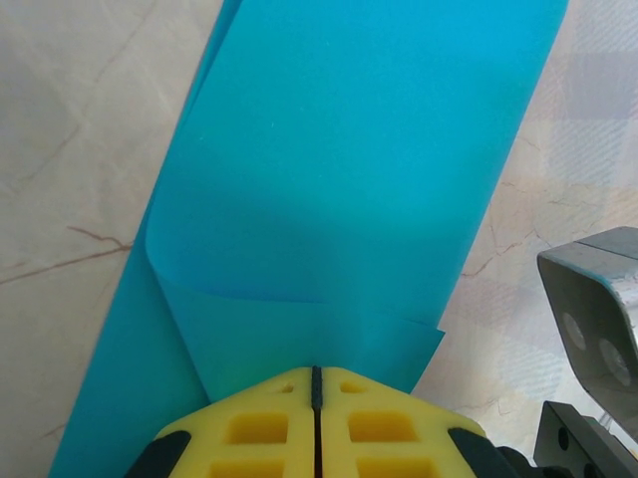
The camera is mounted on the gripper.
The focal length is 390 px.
Looking at the image, how far left or right of the fingertips is the teal paper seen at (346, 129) in meters? Answer in a sentence. -> The left/right displacement of the teal paper relative to the tool tip is 0.006 m right.
Given the gripper's current pointing direction, how far ahead of the fingertips is the teal paper in meters? Answer in a sentence. -> Projected onto the approach axis, the distance from the fingertips to the teal paper comes to 0.016 m.
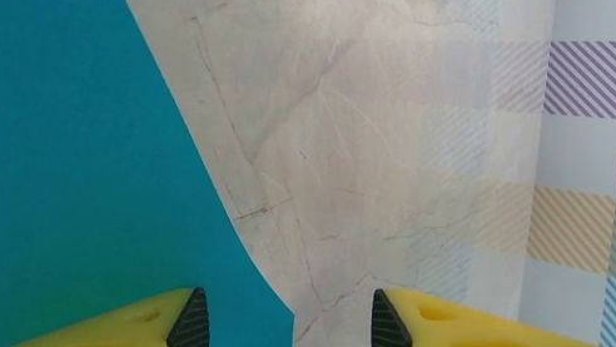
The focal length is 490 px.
Looking at the image, how far left or right of the fingertips is the teal-blue creased paper sheet seen at (54, 196) in meters? Answer in a sentence. -> The left/right displacement of the teal-blue creased paper sheet seen at (54, 196) relative to the tool tip is 0.041 m left.
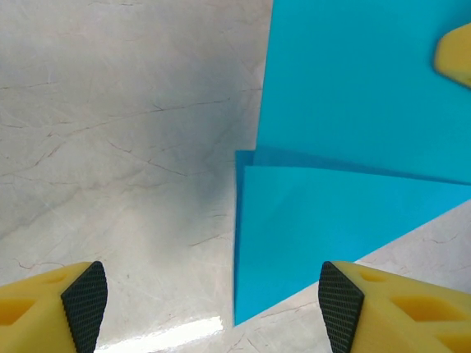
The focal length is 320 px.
Looking at the image, how far left or right of the fingertips is the teal-blue creased paper sheet seen at (364, 155) in meters? Answer in a sentence. -> The left/right displacement of the teal-blue creased paper sheet seen at (364, 155) relative to the tool tip is 0.070 m right.
